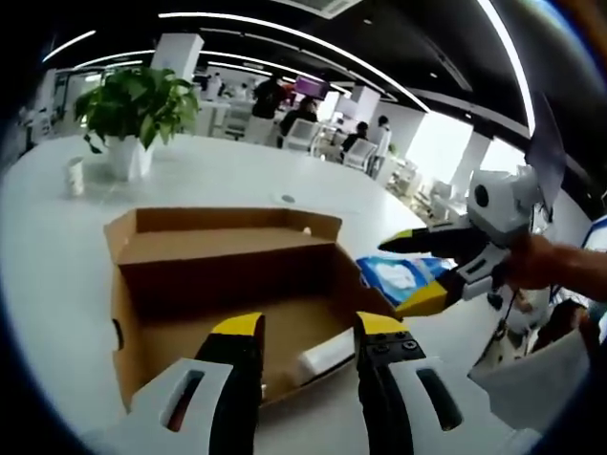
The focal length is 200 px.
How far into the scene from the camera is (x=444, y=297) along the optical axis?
0.129 m

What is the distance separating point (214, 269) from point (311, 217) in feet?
0.658

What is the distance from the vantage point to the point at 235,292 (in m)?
0.240

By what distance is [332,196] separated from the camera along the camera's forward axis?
69.6 centimetres

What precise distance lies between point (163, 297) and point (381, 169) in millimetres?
4123

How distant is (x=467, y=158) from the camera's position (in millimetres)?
3489

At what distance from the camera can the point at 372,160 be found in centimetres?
332.4

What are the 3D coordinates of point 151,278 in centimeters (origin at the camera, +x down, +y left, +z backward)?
(5.4, 16.3, -16.6)

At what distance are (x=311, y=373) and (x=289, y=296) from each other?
0.475ft

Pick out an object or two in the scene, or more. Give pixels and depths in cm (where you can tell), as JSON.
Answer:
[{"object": "small white cup", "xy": [74, 175]}, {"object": "table", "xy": [55, 255]}, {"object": "open cardboard shoe box", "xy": [227, 275], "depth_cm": 22.0}, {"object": "potted plant", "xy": [132, 103]}, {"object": "blue wipes packet", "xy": [393, 275], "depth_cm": 36.1}]

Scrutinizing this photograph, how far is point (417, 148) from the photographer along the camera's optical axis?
184.06 inches

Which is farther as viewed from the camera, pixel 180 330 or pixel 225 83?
pixel 225 83

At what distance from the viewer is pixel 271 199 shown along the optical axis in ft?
1.759

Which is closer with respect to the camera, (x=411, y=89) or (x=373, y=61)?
(x=373, y=61)

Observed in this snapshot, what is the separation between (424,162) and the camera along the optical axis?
4497 mm

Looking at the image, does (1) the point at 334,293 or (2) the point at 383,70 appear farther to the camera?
(2) the point at 383,70

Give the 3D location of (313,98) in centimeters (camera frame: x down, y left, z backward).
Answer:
(-198.0, -13.0, -266.9)

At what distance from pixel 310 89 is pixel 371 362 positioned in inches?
140.12
